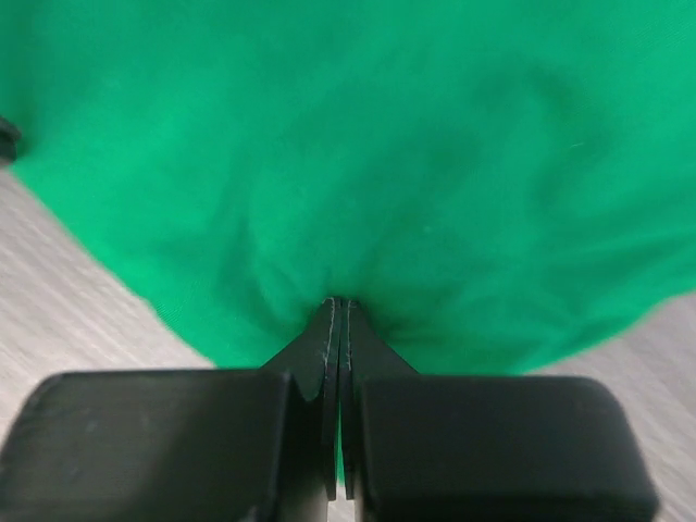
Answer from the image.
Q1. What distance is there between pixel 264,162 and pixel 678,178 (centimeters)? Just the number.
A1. 13.7

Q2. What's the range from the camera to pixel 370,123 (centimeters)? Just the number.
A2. 14.1

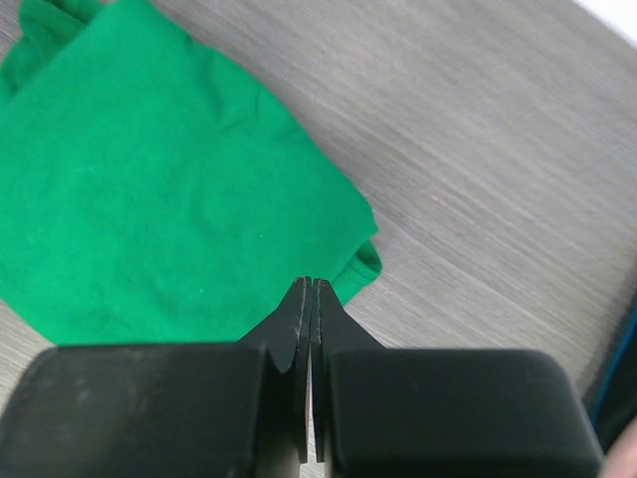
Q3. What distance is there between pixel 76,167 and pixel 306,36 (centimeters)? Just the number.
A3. 16.7

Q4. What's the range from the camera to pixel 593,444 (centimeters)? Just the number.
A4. 3.0

